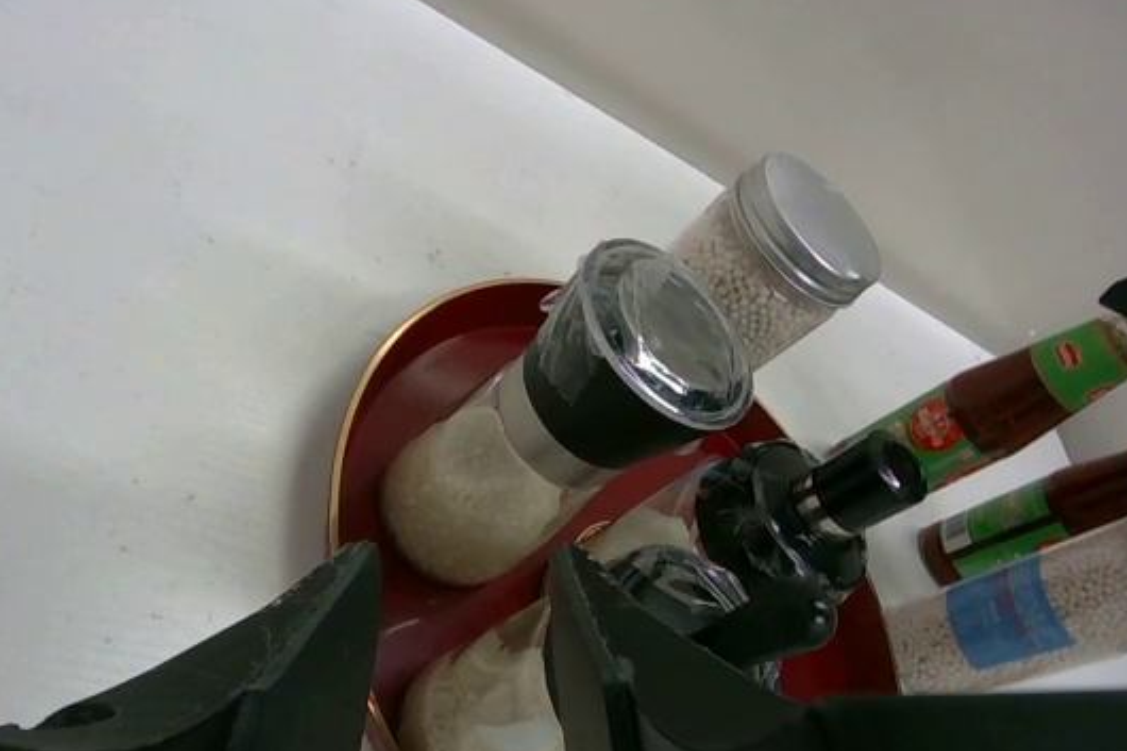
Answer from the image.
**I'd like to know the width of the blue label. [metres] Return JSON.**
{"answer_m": 0.048}

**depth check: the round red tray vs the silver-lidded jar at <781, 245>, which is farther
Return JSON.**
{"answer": "round red tray"}

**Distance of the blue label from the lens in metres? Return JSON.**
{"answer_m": 0.410}

